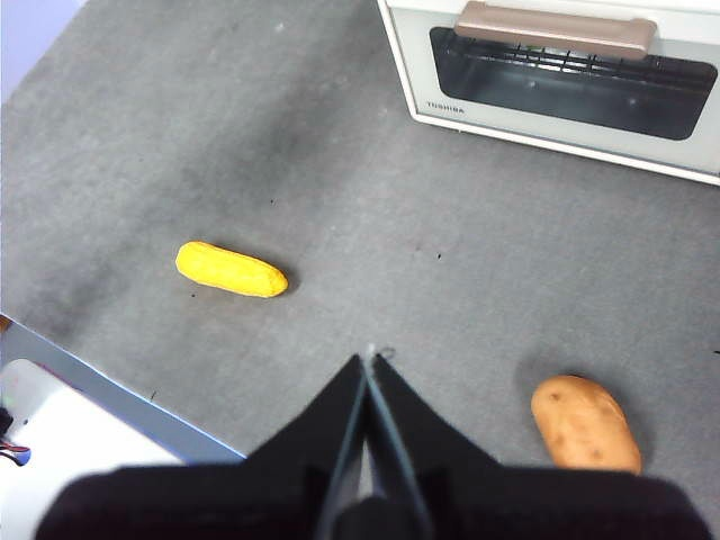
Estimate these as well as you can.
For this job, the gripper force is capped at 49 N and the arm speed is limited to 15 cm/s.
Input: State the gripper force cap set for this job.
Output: 49 N
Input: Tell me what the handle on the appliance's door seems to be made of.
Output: It seems to be made of metal or plastic with a smooth, brownish-pink finish.
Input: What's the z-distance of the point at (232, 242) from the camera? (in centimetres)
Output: about 58.9cm
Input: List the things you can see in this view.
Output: A toaster oven, a yellow corn-like object, a brown potato-like object, a gray surface, part of a white object and the dark gripper fingers.
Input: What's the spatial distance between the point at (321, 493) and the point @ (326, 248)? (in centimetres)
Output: about 48.8cm
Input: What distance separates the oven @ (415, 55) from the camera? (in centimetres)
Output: about 47.5cm
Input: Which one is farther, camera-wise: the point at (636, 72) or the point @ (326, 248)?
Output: the point @ (326, 248)
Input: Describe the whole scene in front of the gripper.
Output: A gray surface holds a yellow, corn-shaped object on the left and a brown, potato-like object at the lower right. A white Toshiba toaster oven stands at the top right. Dark gripper fingers reach in from the bottom, and part of a white object shows in the lower left corner.
